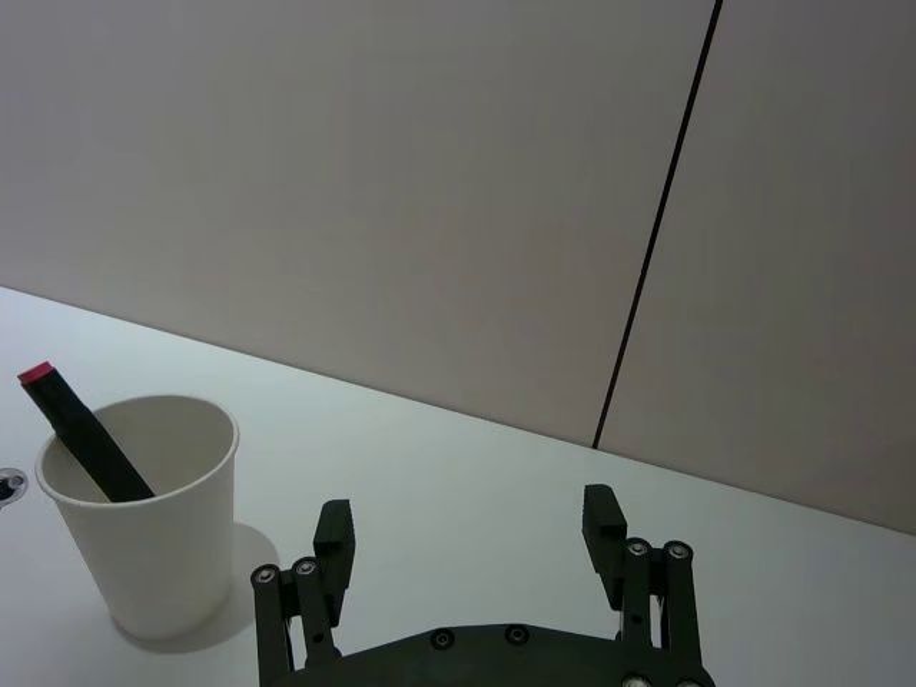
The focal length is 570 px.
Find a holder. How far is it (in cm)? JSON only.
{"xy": [142, 533], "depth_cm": 25.4}
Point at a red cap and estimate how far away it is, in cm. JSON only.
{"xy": [37, 372], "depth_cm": 26.6}
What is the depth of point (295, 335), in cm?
54.6
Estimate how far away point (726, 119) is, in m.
0.355
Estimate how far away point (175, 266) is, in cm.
55.4
